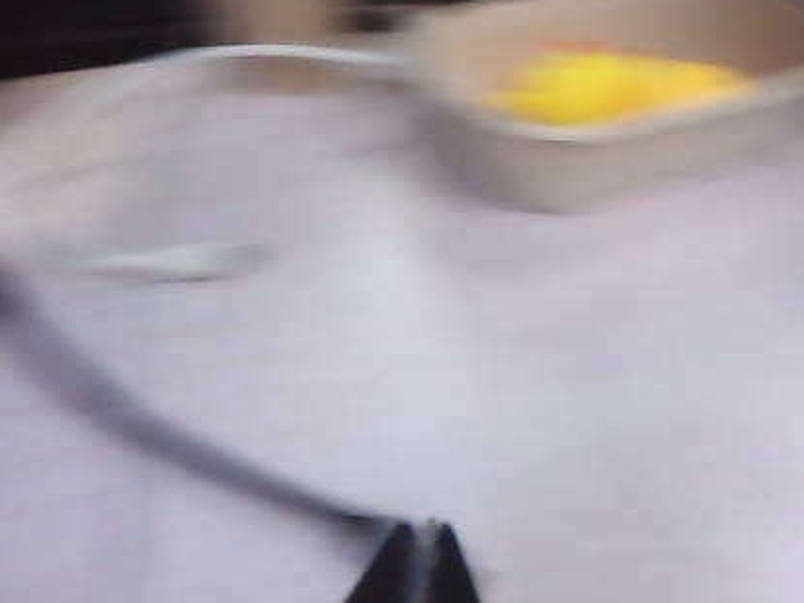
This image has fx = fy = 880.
Prompt: Looking at the gripper, is the yellow doll mass off to its left or its right? Format: JSON
Response: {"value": "right"}

Prompt: What's the forward offset of the yellow doll mass from the fingertips along the tool axis? In mm, please. Format: JSON
Response: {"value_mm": 280}

